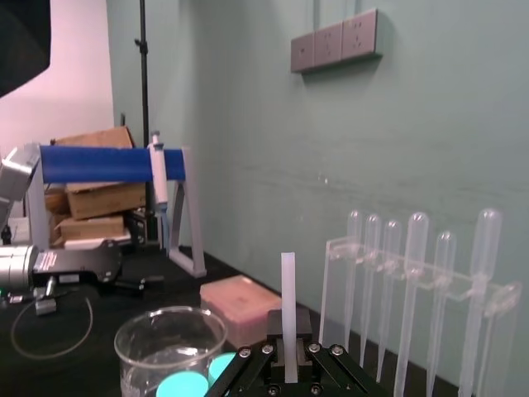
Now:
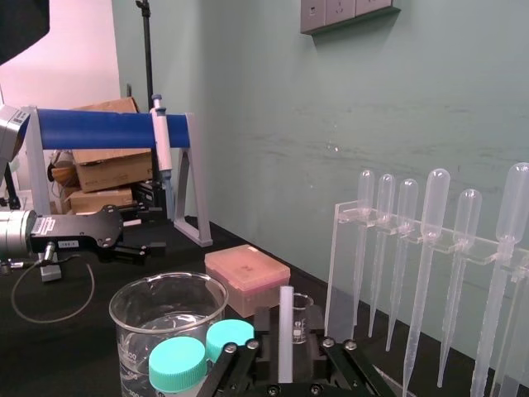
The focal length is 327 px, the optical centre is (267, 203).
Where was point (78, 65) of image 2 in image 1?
[73, 95]
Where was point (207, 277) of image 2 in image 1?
[208, 312]
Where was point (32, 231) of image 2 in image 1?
[34, 266]
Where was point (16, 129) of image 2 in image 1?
[28, 172]
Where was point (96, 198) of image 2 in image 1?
[87, 225]
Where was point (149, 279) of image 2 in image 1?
[150, 314]
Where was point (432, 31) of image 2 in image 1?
[412, 75]
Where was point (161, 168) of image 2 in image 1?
[157, 200]
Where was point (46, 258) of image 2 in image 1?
[48, 293]
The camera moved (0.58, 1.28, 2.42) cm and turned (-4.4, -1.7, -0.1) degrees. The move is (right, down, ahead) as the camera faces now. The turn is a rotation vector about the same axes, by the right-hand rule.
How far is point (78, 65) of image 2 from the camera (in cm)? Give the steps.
In image 1: (73, 95)
Lens distortion: small
Corrected for the turn = (73, 95) rotated by (4.4, 1.7, 0.1) degrees = (81, 68)
Disparity in x = 81 - 78 = 3 px, too small to triangulate
Estimated depth ≈ 227.7 cm
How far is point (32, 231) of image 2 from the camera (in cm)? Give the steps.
In image 1: (34, 266)
Lens distortion: small
Corrected for the turn = (34, 266) rotated by (4.4, 1.7, 0.1) degrees = (51, 239)
Disparity in x = 51 - 32 = 19 px
Pixels from centre = 51 - 267 = -216 px
Depth = (focal length * move right - pixels from centre * move ahead) / disparity = (327 * 0.58 - (-216) * 2.42) / 19 = (189.66 - (-522.72)) / 19 = 712.38 / 19 = 37.5 cm
